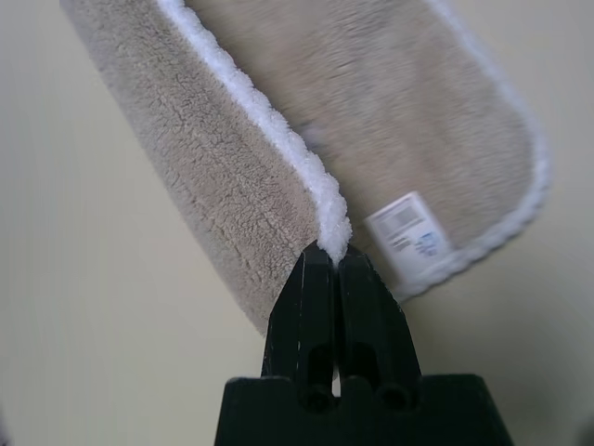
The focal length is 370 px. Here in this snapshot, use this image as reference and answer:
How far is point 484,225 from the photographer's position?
0.16 metres

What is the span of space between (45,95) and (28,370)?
0.483 ft

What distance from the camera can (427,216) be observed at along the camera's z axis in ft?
0.55

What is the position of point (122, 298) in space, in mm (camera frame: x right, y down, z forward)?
(-85, 37, 180)

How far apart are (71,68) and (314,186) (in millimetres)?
165

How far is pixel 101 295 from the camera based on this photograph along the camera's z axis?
0.18m

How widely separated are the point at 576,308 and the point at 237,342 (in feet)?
0.49

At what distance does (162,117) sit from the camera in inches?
6.67

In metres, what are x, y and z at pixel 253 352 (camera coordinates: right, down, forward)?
(-0.019, 0.060, 0.169)

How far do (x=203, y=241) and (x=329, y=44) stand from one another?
11.6cm

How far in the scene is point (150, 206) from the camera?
0.18m

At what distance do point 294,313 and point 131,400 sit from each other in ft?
0.42

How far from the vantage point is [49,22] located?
20.7 cm

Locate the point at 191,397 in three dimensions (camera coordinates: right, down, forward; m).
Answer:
(-0.048, 0.081, 0.170)

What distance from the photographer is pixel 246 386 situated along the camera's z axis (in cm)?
6.6

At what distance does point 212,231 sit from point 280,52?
99 mm

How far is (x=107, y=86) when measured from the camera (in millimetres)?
194

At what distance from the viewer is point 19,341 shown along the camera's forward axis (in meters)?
0.18
